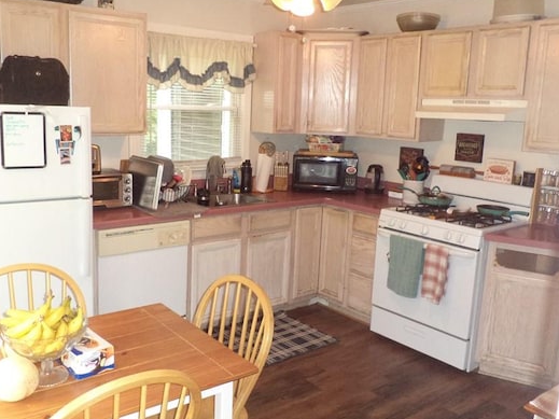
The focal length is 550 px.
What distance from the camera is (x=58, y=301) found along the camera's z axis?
308 cm

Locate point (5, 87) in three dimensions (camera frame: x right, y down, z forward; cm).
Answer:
(-151, -67, 300)

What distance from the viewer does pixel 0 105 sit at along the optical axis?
2722 mm

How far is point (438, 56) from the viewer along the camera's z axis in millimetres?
3910

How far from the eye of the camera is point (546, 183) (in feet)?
12.2

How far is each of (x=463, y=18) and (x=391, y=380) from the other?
8.72 feet

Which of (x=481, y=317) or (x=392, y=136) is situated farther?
(x=392, y=136)

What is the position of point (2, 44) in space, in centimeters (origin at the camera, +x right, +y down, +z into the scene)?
(-156, -93, 305)

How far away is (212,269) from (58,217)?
1210mm

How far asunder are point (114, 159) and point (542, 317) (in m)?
2.92

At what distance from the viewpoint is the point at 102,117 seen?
347cm

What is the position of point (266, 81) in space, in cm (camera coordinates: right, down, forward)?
(-10, -103, 443)

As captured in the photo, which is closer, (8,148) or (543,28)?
(8,148)

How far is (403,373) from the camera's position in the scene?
3445 millimetres

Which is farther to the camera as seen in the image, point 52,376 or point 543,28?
point 543,28

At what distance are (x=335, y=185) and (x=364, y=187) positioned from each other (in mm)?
339

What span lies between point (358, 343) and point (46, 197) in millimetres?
2237

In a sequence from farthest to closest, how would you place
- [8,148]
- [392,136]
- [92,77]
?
1. [392,136]
2. [92,77]
3. [8,148]

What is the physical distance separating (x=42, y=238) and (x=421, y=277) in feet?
7.53

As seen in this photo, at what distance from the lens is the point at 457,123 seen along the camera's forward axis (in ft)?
13.9

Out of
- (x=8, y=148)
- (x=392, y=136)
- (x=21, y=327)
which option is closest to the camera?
(x=21, y=327)

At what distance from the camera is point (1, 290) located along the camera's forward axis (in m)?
2.81

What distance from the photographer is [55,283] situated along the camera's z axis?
3.07m
